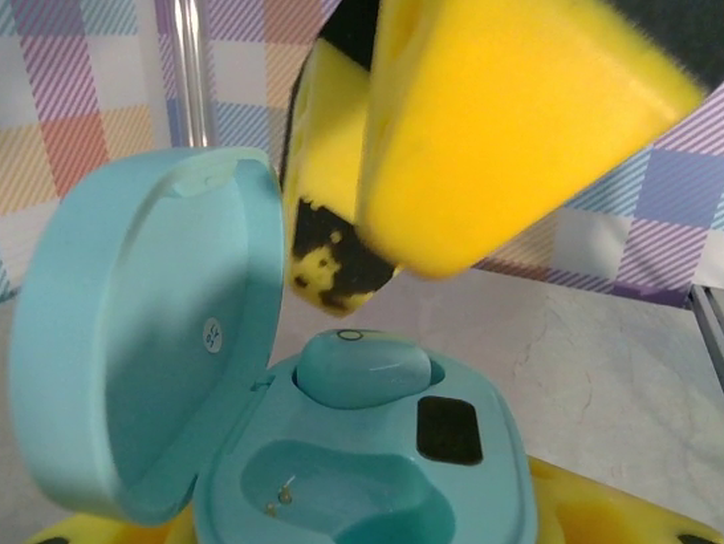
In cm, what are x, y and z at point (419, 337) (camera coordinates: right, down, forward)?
(5.8, 6.6, 52.3)

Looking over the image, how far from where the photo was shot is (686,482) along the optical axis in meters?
0.363

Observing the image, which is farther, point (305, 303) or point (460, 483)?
point (305, 303)

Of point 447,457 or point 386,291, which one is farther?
point 386,291

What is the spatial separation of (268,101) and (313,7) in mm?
148

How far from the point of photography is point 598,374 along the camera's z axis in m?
0.478

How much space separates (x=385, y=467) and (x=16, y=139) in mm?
653

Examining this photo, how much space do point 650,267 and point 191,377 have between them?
72.4 cm

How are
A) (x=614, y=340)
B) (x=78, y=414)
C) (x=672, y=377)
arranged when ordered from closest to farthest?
(x=78, y=414) → (x=672, y=377) → (x=614, y=340)

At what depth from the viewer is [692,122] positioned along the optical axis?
60.1 centimetres

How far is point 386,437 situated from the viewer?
2.65 inches

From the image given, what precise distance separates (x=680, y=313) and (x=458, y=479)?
2.099 feet

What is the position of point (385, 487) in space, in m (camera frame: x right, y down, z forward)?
(0.003, 0.026, 0.063)

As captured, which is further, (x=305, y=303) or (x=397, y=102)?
(x=305, y=303)

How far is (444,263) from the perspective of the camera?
0.066 meters

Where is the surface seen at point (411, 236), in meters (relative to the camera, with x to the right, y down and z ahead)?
(0.006, -0.004, 0.064)

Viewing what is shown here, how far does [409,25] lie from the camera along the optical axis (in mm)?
64

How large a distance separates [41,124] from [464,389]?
0.666m

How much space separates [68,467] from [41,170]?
2.190 feet

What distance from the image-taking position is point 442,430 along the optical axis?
70 millimetres

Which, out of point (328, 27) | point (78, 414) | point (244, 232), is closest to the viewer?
point (78, 414)

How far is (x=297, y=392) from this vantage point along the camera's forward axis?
0.078 metres

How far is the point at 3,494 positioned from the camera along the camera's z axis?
0.332m
